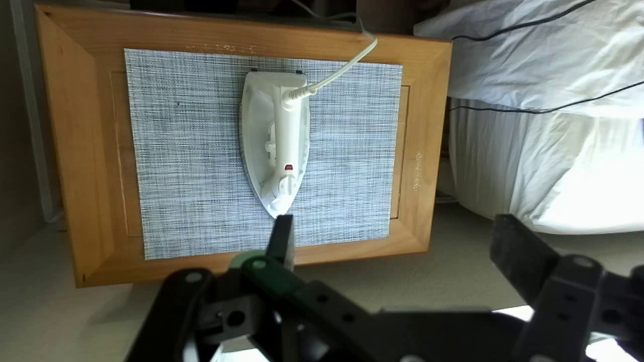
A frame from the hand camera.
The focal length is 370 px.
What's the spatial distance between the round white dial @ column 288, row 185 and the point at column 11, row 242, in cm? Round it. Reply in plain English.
As the crow flies, the round white dial @ column 288, row 185 to the point at column 11, row 242 is 67 cm.
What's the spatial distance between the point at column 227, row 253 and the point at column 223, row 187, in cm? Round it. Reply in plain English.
As the crow flies, the point at column 227, row 253 to the point at column 223, row 187 is 12 cm.
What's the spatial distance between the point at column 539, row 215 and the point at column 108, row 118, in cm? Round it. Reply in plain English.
As the crow flies, the point at column 539, row 215 to the point at column 108, row 118 is 87 cm.
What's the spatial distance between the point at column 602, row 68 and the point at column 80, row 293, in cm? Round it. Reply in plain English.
As the crow flies, the point at column 602, row 68 to the point at column 80, row 293 is 109 cm.
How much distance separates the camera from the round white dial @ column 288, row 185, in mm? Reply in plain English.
Looking through the camera, the round white dial @ column 288, row 185 is about 537 mm away.
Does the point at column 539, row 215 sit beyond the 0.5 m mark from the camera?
yes
